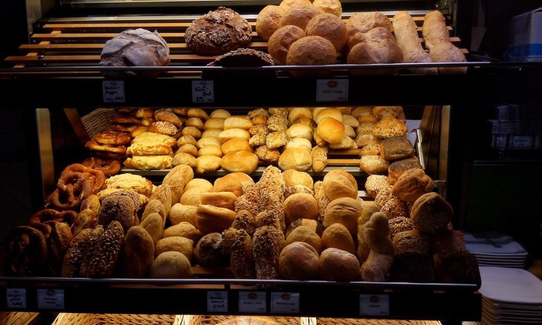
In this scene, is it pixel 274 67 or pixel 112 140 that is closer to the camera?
pixel 274 67

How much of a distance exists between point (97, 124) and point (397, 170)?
1.66 m

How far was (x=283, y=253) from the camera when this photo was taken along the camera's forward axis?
1.45 m

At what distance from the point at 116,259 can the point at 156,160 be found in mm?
776

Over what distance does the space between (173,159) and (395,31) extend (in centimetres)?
126

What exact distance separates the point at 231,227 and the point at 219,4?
1.18 metres

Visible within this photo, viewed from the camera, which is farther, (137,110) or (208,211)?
(137,110)

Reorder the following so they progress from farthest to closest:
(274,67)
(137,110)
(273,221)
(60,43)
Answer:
1. (137,110)
2. (60,43)
3. (273,221)
4. (274,67)

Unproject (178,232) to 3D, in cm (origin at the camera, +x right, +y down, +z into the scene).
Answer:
(-38, 29, 171)

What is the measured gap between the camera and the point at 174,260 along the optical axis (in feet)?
4.91

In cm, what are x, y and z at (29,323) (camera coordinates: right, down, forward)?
(-116, 77, 201)

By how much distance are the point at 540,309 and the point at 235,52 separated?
5.78 ft

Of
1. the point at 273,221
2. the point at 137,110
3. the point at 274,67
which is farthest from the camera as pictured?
the point at 137,110

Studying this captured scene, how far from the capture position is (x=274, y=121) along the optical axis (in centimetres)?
238

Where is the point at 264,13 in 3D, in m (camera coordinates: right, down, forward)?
(-0.03, -0.68, 1.90)

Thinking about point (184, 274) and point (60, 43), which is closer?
point (184, 274)

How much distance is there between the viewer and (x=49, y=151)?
2.08m

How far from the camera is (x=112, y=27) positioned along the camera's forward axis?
203 cm

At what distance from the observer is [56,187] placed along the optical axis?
2.10 m

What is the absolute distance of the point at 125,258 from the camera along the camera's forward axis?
1507 millimetres

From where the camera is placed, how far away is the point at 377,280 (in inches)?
55.2

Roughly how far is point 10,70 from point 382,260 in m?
1.45

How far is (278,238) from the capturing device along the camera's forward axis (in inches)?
60.3
